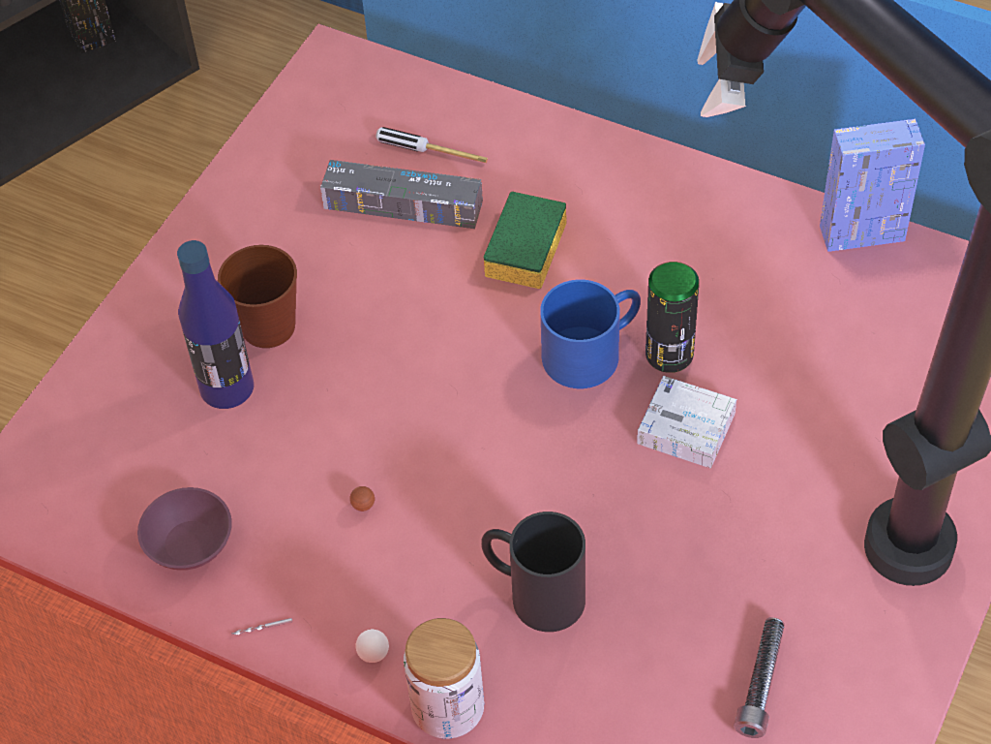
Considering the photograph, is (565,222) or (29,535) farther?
(565,222)

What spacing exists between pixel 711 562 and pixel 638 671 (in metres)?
0.146

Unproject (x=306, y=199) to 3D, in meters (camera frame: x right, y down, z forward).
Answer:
(-0.223, -0.204, 2.261)

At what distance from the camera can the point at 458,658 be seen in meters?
1.759

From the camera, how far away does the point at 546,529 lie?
1.886 m

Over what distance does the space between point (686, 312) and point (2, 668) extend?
79.4cm

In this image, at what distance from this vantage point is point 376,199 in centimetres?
221.5

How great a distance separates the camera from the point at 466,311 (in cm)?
215.2

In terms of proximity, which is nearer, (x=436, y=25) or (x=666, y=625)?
(x=666, y=625)

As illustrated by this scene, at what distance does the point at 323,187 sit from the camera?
2.218m

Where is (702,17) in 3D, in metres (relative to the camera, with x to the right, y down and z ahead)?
(0.247, -0.423, 2.290)

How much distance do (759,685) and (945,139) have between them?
0.762 metres

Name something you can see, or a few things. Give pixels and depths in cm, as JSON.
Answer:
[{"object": "mug", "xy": [583, 322], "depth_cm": 212.1}, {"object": "ball", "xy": [362, 498], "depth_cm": 198.2}]

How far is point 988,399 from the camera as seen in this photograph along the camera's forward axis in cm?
205.4

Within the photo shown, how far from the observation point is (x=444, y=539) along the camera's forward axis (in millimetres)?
1977

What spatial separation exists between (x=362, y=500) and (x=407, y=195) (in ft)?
1.331

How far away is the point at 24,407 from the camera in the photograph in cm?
209.7
